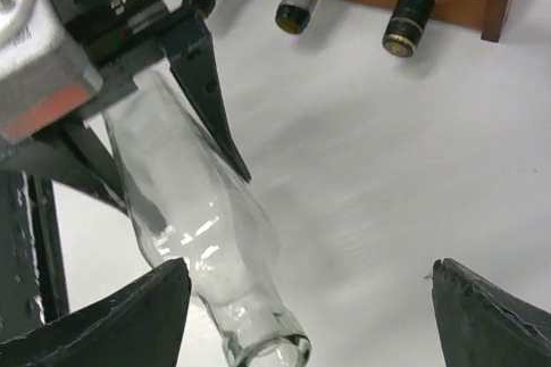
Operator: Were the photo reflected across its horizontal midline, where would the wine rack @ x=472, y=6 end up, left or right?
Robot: right
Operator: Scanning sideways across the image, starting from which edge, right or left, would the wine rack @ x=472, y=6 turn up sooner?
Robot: right
